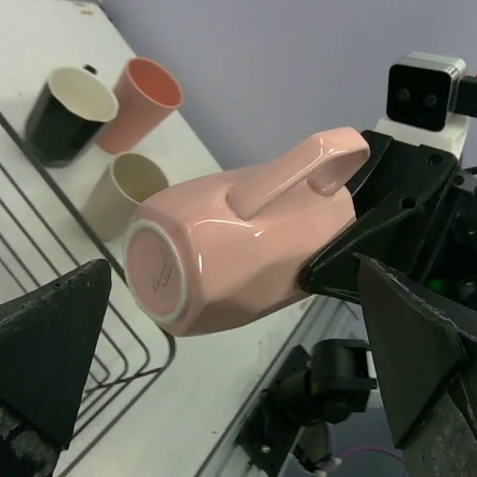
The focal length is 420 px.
**Question:** If a function returns true when its first argument is farther from the camera, does `check(the pink mug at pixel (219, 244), the beige cup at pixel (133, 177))` return true?
**Answer:** No.

**Question:** Which arrow key, left or right, moves a cursor on this image from the beige cup toward the pink mug?
**Answer:** Right.

**Question:** In the camera view, does sliding the pink mug away from the beige cup mean moving it right or left?
**Answer:** Right.

**Question:** With only the camera's flash lighting them and equally reflective surfaces, which should I tell someone will look dimmer, the pink mug or the beige cup?
**Answer:** The beige cup.

